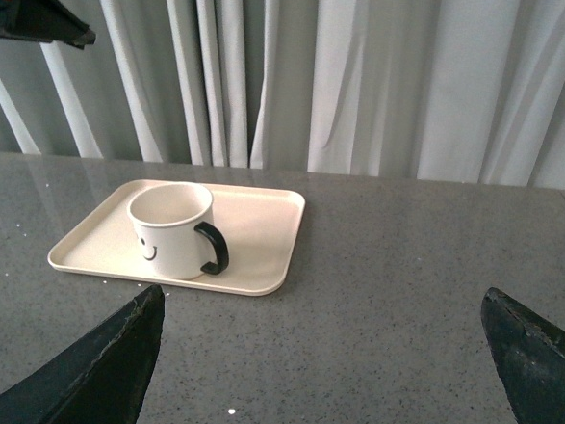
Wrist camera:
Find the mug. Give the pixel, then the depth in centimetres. (171, 230), 40.5 cm
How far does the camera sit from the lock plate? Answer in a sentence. I don't see the lock plate anywhere in the frame.
